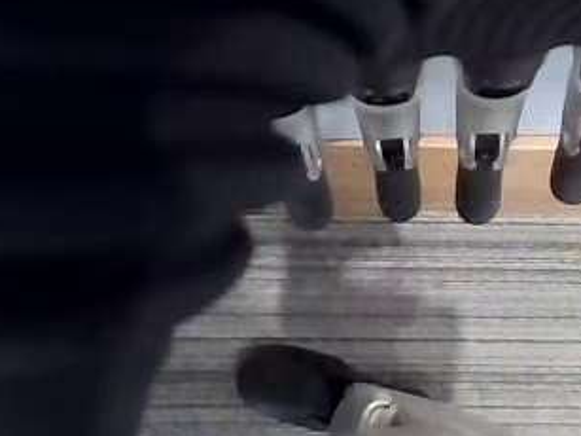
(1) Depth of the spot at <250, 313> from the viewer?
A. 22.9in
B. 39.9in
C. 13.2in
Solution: A
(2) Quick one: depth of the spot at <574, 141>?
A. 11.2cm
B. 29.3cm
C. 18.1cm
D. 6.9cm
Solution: C
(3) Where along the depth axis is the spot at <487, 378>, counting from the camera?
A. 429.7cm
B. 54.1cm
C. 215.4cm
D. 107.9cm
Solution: B
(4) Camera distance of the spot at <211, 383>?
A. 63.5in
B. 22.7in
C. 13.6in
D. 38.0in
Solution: B
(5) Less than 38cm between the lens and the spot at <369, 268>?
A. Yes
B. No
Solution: B
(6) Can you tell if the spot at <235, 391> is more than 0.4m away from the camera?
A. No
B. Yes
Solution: B
